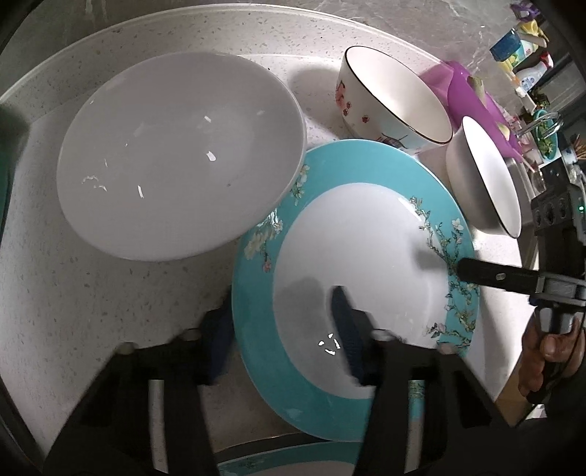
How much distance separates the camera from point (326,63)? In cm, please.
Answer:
approx. 24.5 centimeters
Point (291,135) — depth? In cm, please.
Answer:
approx. 11.9 centimeters
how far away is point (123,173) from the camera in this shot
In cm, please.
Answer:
approx. 11.4 centimeters
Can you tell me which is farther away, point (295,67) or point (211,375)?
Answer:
point (295,67)
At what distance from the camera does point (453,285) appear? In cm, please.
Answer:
approx. 18.9 centimeters
